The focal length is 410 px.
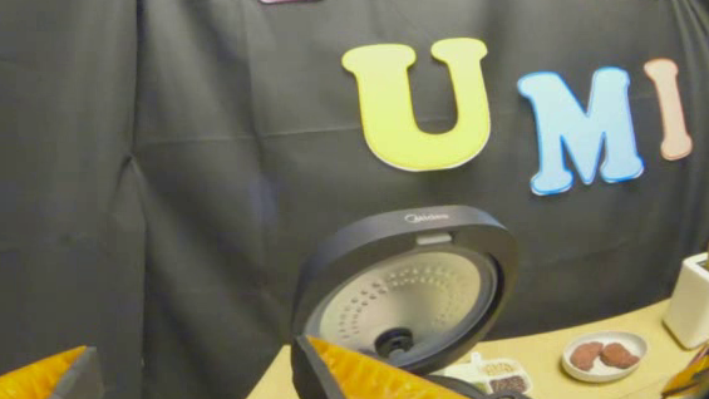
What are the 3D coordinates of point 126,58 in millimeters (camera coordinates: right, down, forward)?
(-575, -417, 850)

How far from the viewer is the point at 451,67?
868mm

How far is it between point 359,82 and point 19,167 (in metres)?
0.74

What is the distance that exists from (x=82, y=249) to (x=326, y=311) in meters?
0.61

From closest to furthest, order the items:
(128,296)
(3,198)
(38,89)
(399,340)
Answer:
1. (399,340)
2. (3,198)
3. (38,89)
4. (128,296)

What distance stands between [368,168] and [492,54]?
44.0cm

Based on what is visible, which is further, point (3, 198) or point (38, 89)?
point (38, 89)

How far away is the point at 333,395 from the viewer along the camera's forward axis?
0.372 ft

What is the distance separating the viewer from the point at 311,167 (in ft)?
2.90

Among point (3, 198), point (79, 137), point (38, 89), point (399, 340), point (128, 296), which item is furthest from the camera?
point (128, 296)

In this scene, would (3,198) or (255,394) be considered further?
(255,394)

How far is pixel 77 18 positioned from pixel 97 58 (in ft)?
0.41

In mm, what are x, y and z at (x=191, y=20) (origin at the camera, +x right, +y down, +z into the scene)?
(-396, -528, 875)

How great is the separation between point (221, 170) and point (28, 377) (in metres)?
0.84

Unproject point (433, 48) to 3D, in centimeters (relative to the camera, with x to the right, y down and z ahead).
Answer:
(20.7, -37.7, 86.8)

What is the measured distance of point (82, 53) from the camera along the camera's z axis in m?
0.69

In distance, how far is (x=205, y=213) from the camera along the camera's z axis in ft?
2.92

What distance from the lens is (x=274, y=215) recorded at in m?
0.90

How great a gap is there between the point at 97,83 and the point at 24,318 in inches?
24.54

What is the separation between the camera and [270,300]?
925mm

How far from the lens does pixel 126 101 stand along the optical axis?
2.800 feet

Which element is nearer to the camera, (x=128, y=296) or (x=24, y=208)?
(x=24, y=208)

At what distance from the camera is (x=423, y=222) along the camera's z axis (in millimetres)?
338
